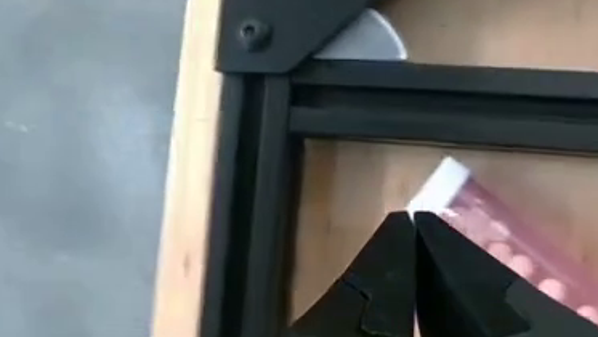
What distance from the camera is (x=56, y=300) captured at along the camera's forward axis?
46.00 inches

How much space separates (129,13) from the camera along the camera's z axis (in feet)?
3.777

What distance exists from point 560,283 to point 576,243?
0.49 inches

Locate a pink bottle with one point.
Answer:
[536,275]

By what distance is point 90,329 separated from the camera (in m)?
1.143

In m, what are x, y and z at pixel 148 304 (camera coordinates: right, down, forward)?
(-0.297, 0.271, 1.106)

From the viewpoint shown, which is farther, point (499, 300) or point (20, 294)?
point (20, 294)

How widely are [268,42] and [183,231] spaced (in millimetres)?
67

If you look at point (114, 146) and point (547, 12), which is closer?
point (547, 12)

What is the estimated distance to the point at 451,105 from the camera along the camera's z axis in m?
0.130

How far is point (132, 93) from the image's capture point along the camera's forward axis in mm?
1139

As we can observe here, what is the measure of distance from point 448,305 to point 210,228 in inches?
3.24

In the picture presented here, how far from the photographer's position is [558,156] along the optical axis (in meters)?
0.137

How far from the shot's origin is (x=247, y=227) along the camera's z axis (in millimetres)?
142

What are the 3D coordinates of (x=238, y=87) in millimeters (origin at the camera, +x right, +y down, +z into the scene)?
(-16, -22, 142)

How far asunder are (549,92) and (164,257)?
0.123 m

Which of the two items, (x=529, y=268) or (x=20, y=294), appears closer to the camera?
(x=529, y=268)

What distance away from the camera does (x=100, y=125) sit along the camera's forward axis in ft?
3.795
